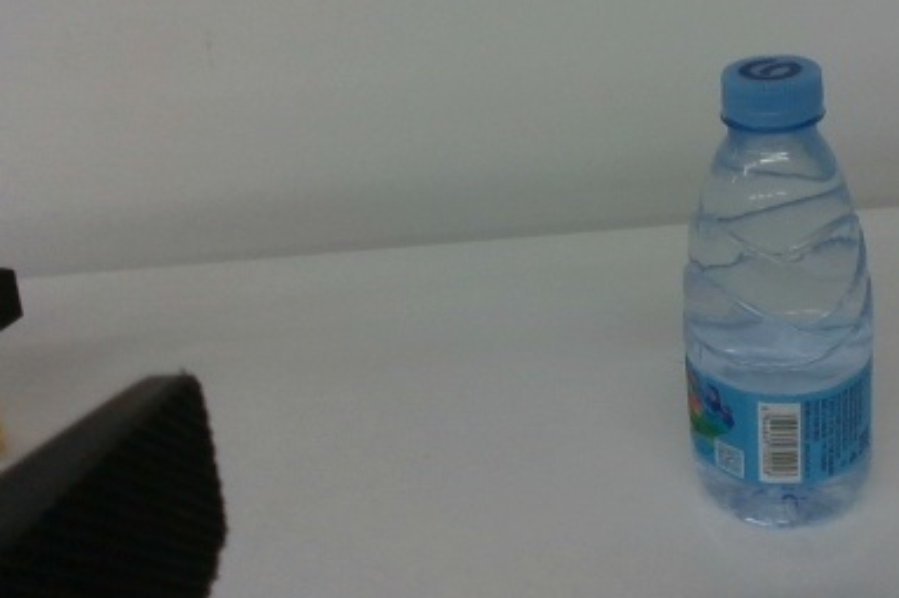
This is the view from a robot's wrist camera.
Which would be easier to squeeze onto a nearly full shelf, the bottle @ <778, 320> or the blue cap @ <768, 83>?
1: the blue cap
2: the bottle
1
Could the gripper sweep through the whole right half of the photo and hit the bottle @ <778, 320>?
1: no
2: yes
2
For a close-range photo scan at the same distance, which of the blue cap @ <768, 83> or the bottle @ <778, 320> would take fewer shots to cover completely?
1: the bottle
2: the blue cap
2
